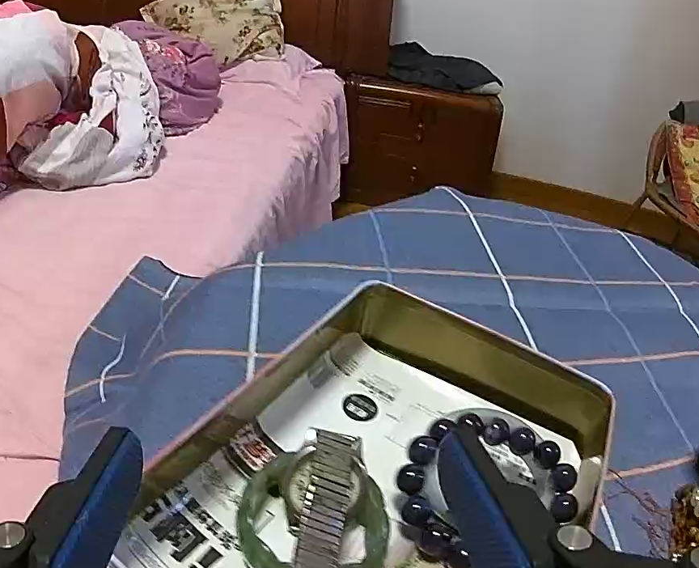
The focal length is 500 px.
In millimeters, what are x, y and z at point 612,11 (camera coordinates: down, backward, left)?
(-1106, -1612, -1109)

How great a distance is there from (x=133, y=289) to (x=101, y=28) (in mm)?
821

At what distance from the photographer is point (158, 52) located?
0.987m

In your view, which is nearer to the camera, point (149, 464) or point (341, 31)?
point (149, 464)

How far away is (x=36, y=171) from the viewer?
2.374 feet

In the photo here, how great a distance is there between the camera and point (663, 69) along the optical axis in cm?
169.5

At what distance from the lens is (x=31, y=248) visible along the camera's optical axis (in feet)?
1.918

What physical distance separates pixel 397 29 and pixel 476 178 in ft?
2.252

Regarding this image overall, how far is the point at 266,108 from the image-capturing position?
122.4 cm

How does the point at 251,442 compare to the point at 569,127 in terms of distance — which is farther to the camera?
the point at 569,127

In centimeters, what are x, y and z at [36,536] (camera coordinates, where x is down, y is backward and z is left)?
(4.2, -6.2, 5.0)

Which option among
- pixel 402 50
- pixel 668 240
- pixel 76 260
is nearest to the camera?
pixel 76 260

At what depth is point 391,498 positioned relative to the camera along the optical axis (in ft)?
0.684

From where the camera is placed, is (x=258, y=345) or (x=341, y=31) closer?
(x=258, y=345)

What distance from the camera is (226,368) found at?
256mm

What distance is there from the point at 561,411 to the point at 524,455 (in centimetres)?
5.0

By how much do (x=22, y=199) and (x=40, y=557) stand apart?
838mm

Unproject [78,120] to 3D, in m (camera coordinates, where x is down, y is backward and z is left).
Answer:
(-0.307, -0.782, 0.486)

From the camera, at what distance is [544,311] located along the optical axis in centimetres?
34.9

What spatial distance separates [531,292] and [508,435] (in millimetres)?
174

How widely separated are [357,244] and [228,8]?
1.421 m

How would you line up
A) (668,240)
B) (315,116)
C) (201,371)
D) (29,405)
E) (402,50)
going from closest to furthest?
(201,371), (29,405), (315,116), (668,240), (402,50)

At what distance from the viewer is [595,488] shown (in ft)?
0.578
